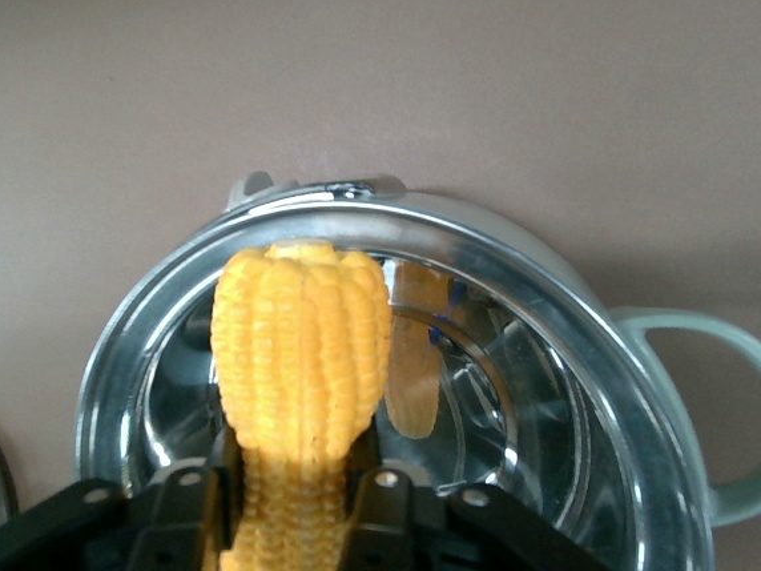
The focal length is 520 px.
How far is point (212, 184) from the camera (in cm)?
32.3
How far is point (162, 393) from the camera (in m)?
0.187
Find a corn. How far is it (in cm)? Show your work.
Position in the image: (301, 318)
Edges: (224, 405), (377, 405)
Size in pixels = 377 - 224 = 153 px
True size: about 4.0 cm
Depth = focal length * true size / size in pixels = 520 * 4.0 / 153 = 13.6 cm
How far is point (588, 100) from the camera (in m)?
0.270
